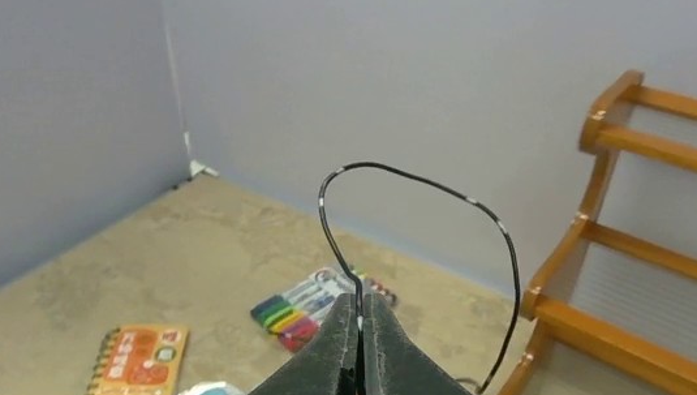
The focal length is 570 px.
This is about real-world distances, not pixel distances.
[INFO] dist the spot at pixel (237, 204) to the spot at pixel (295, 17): 285 mm
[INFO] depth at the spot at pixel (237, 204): 837 mm
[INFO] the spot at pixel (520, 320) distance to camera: 637 mm
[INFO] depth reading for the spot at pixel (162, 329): 612 mm
